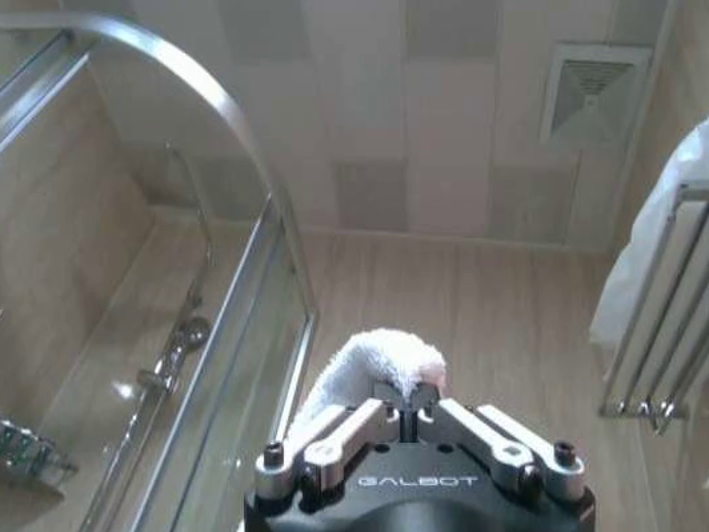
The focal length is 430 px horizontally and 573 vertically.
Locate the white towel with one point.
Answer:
[377, 372]

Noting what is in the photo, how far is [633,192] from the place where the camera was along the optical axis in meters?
1.401

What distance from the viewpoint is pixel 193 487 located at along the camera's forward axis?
0.999m

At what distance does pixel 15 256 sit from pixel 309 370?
98.8cm

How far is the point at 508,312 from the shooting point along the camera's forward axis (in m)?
1.570

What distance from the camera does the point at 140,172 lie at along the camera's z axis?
5.334 ft

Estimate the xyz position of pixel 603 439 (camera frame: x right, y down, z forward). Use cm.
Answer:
(76.1, 39.7, 128.1)

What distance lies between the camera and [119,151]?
185.2 cm

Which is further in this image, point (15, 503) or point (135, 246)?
point (135, 246)

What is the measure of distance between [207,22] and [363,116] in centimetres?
59.0

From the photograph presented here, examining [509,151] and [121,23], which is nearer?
[121,23]

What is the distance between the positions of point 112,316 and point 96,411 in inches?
12.78

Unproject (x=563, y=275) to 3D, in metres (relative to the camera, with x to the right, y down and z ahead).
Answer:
(0.811, 0.027, 1.628)

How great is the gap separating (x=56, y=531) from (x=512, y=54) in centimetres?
175.6

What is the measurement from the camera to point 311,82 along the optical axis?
1554 mm

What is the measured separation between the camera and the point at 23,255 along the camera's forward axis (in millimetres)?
1493

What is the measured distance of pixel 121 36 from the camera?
3.877ft
